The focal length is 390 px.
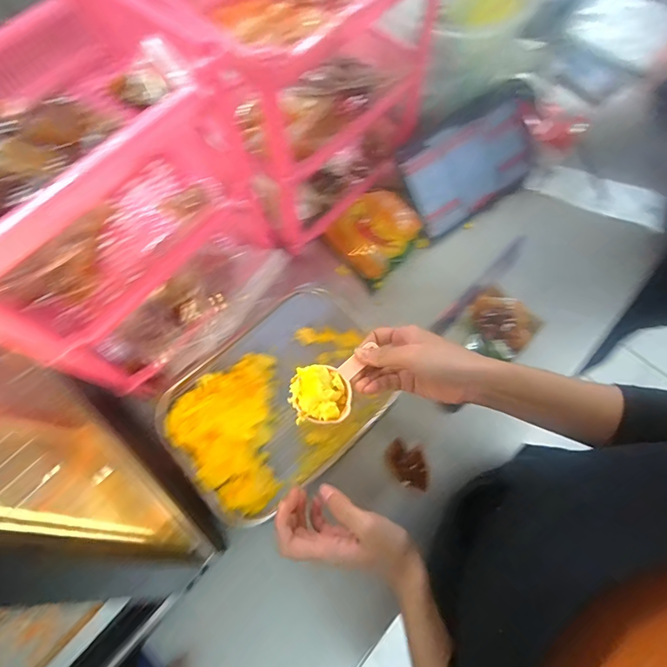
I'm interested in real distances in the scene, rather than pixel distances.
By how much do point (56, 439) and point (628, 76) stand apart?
1270 mm

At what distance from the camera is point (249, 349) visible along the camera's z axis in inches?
22.77

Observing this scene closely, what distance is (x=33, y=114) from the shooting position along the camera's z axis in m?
0.350

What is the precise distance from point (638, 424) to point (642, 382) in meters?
1.538

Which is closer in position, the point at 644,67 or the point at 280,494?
the point at 280,494

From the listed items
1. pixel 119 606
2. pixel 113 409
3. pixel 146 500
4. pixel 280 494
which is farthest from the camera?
pixel 113 409

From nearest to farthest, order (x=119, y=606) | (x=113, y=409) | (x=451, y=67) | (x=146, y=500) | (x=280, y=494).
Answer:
(x=119, y=606)
(x=146, y=500)
(x=280, y=494)
(x=113, y=409)
(x=451, y=67)

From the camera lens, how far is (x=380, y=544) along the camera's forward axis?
13.35 inches

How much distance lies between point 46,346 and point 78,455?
0.404 ft

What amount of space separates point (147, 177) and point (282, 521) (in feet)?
1.444

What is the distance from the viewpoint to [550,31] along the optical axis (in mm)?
939

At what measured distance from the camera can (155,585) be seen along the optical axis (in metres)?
0.338

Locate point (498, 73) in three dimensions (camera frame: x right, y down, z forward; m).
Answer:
(0.323, -0.510, 0.775)

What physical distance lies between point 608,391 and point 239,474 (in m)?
0.409

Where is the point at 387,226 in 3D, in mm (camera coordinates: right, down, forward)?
(84, -166, 613)

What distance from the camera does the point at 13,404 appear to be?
0.451m

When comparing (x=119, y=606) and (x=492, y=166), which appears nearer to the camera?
(x=119, y=606)

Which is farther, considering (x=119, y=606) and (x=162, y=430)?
(x=162, y=430)

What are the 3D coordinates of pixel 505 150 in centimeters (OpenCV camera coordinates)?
(29.4, -31.3, 67.5)

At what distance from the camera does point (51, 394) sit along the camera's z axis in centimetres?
48.9

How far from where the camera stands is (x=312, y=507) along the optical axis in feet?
1.371

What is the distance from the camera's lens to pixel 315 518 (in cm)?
41.1

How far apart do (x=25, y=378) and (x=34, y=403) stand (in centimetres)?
3.2
